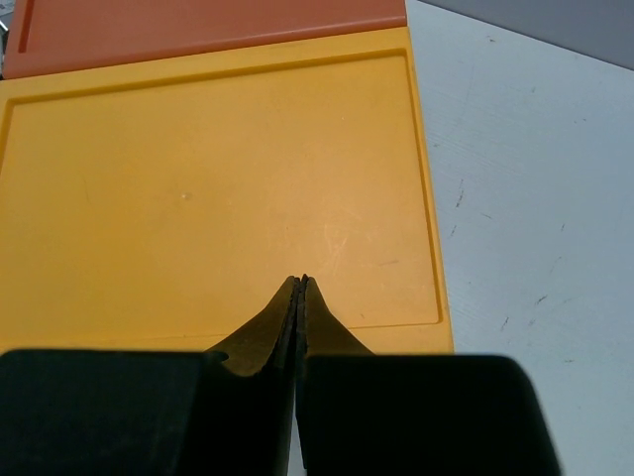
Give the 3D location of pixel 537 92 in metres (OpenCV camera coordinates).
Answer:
(0.249, -0.171, 0.435)

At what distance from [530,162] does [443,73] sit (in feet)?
0.474

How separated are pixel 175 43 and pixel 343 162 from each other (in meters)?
0.119

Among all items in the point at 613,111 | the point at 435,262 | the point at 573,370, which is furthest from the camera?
the point at 613,111

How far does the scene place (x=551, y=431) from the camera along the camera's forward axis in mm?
346

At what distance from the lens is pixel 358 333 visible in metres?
0.160

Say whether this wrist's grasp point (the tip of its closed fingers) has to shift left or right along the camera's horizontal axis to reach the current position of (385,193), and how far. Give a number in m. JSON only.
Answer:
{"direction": "right", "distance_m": 0.037}

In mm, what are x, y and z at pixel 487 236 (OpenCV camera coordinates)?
(176, -8, 399)

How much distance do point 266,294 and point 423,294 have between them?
67mm

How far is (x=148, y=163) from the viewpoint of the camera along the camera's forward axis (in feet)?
0.643

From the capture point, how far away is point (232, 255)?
17.7cm

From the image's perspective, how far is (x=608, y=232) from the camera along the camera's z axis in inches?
15.21

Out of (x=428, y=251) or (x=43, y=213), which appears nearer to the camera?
(x=428, y=251)

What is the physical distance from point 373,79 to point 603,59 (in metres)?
0.413

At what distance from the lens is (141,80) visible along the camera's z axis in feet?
0.676

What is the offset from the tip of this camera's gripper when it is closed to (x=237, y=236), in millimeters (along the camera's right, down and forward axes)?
(-31, -20, 30)

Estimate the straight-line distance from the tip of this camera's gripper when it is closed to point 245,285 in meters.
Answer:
0.034

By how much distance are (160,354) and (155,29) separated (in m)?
0.239

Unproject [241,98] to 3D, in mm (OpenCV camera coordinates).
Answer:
(-39, -75, 199)

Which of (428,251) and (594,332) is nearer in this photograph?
(428,251)

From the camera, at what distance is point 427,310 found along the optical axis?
160mm

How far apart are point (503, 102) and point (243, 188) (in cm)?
37.7

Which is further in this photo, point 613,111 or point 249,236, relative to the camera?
point 613,111

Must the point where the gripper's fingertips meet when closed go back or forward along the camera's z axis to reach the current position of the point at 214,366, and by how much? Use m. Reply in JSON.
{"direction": "back", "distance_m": 0.111}

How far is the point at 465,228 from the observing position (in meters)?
0.403

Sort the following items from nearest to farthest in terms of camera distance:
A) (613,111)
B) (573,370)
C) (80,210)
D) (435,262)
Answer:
(435,262)
(80,210)
(573,370)
(613,111)

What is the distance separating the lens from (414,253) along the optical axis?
0.548 feet
